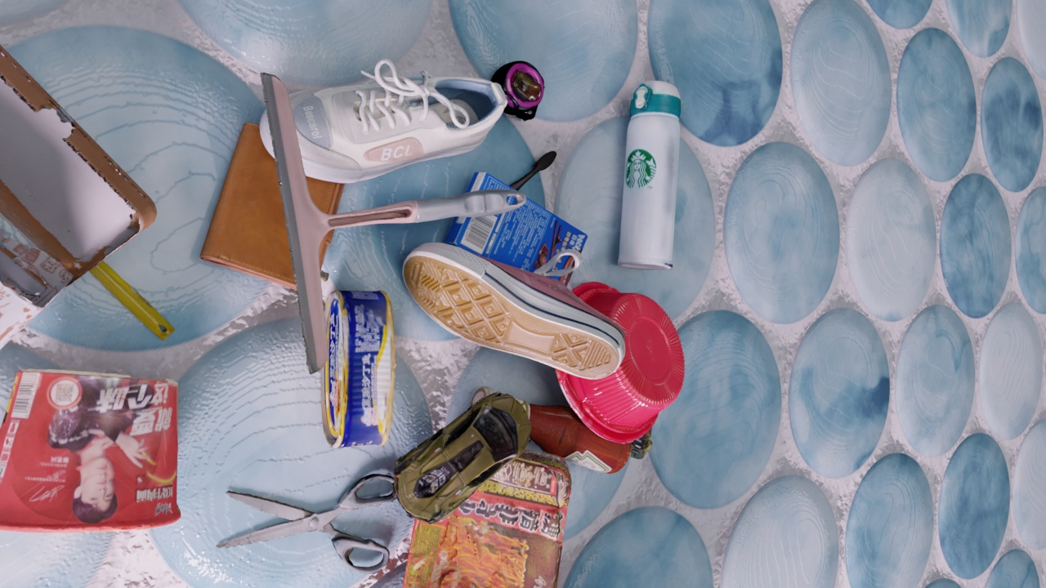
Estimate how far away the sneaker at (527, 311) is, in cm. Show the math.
Edges: (403, 273), (626, 349)
Actual size across the view ≈ 24.3 cm
Apparent size = √((626 - 403)² + (349 - 273)²) = 236 px
Focal length ≈ 750 px
Distance from the camera = focal length × actual size / apparent size = 750 × 24.3 / 236 = 77.2 cm
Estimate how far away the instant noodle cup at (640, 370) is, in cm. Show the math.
Edges: (613, 288), (614, 442)
Actual size across the view ≈ 17.7 cm
Apparent size = √((614 - 613)² + (442 - 288)²) = 154 px
Distance from the camera = focal length × actual size / apparent size = 750 × 17.7 / 154 = 86.2 cm
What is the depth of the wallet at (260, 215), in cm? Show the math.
Edges: (258, 124), (212, 263)
Actual size across the view ≈ 13.4 cm
Apparent size = √((258 - 212)² + (263 - 124)²) = 146 px
Distance from the camera = focal length × actual size / apparent size = 750 × 13.4 / 146 = 68.8 cm
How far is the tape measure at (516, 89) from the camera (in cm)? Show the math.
Edges: (522, 60), (522, 120)
Actual size across the view ≈ 6.5 cm
Apparent size = 120 - 60 = 60 px
Distance from the camera = focal length × actual size / apparent size = 750 × 6.5 / 60 = 81.2 cm
